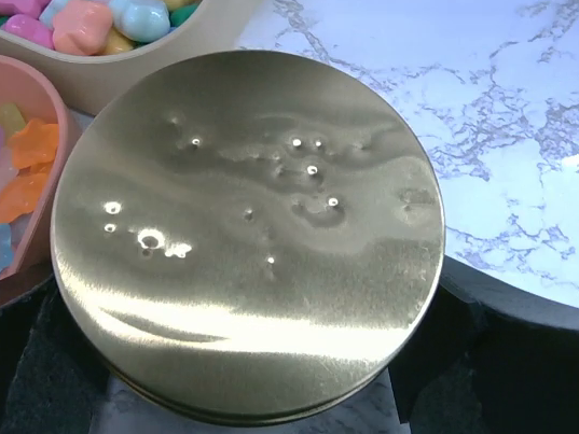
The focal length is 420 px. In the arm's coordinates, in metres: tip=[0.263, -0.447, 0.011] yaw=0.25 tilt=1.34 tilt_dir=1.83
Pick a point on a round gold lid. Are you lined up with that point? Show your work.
Round gold lid: at (247, 213)
Spot straight below the gripper: (250, 229)
Gap right in the picture ≈ 0.004 m
Gap up in the picture ≈ -0.021 m, after correcting for the viewing angle (in raw pixels, the point is above the landing spot)
Picture right, in the arm's axes = (cos(yaw), sin(yaw)) = (cos(0.25), sin(0.25)) = (0.969, 0.247)
Picture up, in the arm's axes = (-sin(yaw), cos(yaw)) = (-0.247, 0.969)
Move = gap right × picture right + gap up × picture up = 0.004 × (0.969, 0.247) + (-0.021) × (-0.247, 0.969) = (0.009, -0.019) m
New position = tip + move = (0.263, -0.447) + (0.009, -0.019) = (0.272, -0.466) m
Distance to move = √(0.009² + (-0.019)²) = 0.021 m
Lined up (within 0.02 m)? 0.021 ≥ 0.02, so no
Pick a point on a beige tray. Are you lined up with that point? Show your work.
Beige tray: at (87, 81)
Spot straight below the gripper: (250, 229)
Gap right in the picture ≈ -0.054 m
Gap up in the picture ≈ 0.044 m
Picture right, in the arm's axes = (cos(yaw), sin(yaw)) = (cos(0.25), sin(0.25)) = (0.969, 0.247)
Picture up, in the arm's axes = (-sin(yaw), cos(yaw)) = (-0.247, 0.969)
Move = gap right × picture right + gap up × picture up = -0.054 × (0.969, 0.247) + 0.044 × (-0.247, 0.969) = (-0.063, 0.029) m
New position = tip + move = (0.263, -0.447) + (-0.063, 0.029) = (0.200, -0.418) m
Distance to move = √((-0.063)² + 0.029²) = 0.069 m
Lined up (within 0.02 m)? 0.069 ≥ 0.02, so no
